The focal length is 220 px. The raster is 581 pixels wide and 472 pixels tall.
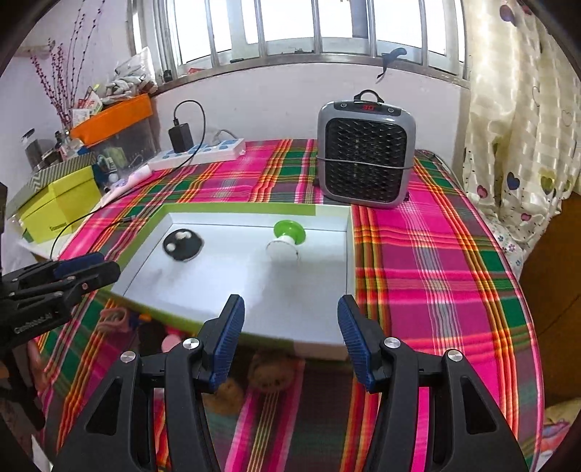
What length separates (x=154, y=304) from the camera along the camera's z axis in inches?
7.60

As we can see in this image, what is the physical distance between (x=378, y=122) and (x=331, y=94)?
1.178 feet

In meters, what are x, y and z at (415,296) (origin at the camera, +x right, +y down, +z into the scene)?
(0.116, 0.048, 0.178)

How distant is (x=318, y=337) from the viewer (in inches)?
6.42

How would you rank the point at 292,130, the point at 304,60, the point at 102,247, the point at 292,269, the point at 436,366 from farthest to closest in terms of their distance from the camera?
the point at 292,130
the point at 304,60
the point at 102,247
the point at 292,269
the point at 436,366

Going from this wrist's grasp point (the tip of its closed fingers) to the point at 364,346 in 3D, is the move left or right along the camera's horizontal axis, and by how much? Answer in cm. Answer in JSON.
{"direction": "right", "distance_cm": 2.7}

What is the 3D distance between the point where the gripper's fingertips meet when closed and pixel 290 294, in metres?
0.07

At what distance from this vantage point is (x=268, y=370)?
5.70 inches

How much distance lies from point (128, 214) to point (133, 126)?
0.34 metres

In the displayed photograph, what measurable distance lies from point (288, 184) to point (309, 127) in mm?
294

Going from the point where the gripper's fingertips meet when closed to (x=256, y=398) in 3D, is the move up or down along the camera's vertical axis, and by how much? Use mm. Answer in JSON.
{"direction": "down", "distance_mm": 75}

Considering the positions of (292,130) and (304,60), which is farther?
(292,130)

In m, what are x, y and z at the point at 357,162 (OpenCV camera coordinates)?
(0.077, -0.091, 0.232)

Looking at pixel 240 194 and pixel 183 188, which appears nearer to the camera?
pixel 240 194

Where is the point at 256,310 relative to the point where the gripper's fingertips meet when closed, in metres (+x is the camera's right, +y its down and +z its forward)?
(-0.029, 0.021, 0.057)

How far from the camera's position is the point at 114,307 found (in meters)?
0.18

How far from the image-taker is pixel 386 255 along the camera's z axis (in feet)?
0.71

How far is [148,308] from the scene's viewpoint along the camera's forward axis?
154 millimetres

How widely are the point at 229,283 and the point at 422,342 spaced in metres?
0.18

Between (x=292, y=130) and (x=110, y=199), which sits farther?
(x=292, y=130)

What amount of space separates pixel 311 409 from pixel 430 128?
0.65 metres

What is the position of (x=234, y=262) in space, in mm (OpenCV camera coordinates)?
(-57, 20, 227)

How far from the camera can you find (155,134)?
57.8 cm

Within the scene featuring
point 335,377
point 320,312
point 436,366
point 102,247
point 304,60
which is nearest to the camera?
point 436,366

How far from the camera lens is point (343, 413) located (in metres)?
0.12

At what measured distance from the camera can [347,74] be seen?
0.42 metres

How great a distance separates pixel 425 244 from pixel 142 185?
0.53 m
